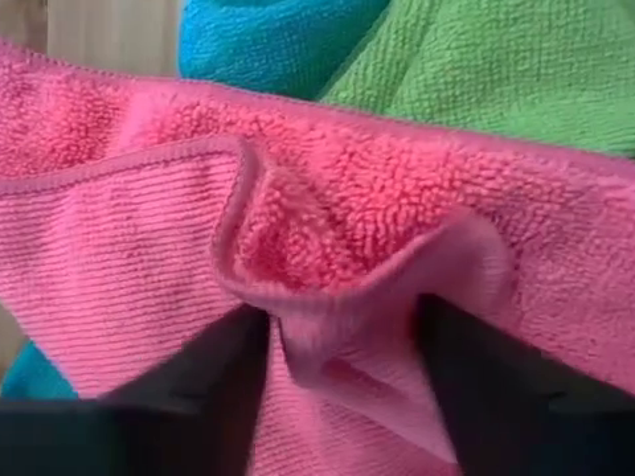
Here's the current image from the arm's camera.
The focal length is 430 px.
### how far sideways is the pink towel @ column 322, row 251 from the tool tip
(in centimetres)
0.7cm left.

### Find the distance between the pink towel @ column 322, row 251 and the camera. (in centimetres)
10.2cm.

